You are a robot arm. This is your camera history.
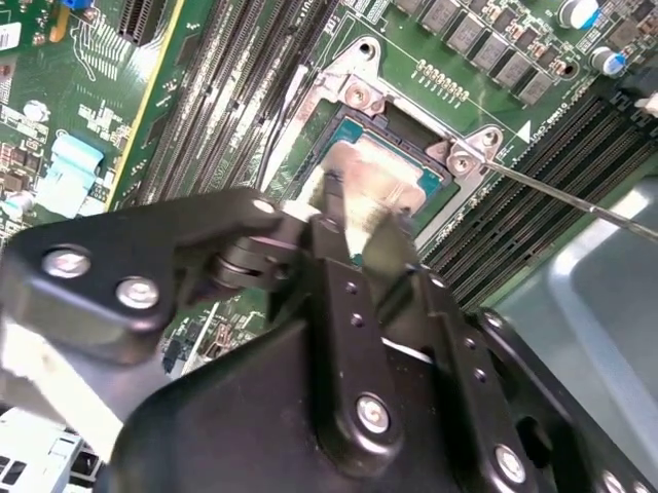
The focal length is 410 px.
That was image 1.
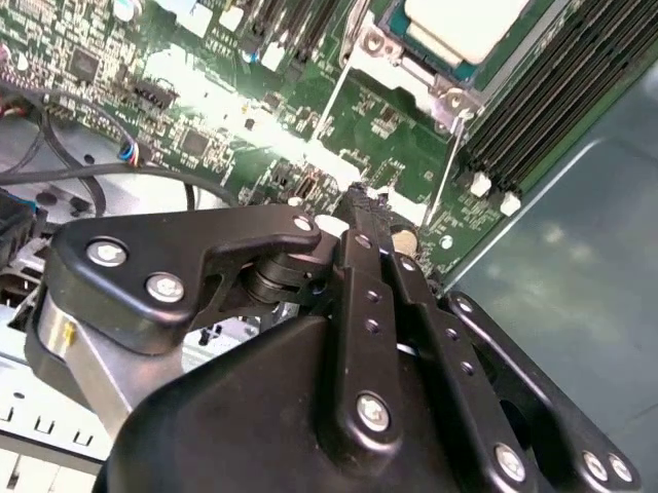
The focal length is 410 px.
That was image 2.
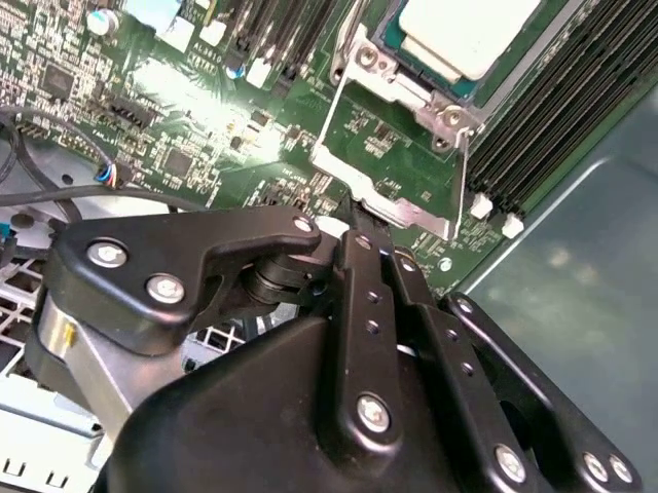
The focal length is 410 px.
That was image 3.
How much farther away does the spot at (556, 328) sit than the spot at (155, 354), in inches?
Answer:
3.8
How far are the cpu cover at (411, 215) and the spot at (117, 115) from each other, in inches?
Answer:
5.3
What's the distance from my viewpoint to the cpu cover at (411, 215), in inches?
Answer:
6.3
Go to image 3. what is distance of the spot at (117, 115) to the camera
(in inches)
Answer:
7.0
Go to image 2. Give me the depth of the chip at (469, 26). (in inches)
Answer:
6.7
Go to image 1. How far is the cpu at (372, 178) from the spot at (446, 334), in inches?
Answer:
3.0
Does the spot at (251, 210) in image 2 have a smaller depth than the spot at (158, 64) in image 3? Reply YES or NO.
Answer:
YES
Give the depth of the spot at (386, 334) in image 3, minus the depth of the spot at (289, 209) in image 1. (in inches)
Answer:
-1.3
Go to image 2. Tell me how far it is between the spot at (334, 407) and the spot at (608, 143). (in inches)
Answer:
7.7
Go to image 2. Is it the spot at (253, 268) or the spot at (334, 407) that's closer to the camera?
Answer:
spot at (334, 407)
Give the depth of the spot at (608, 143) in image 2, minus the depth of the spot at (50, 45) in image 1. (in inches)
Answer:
2.0
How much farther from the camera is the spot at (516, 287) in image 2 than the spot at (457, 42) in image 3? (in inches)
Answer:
1.6
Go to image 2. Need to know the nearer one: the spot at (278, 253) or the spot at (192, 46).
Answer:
spot at (278, 253)
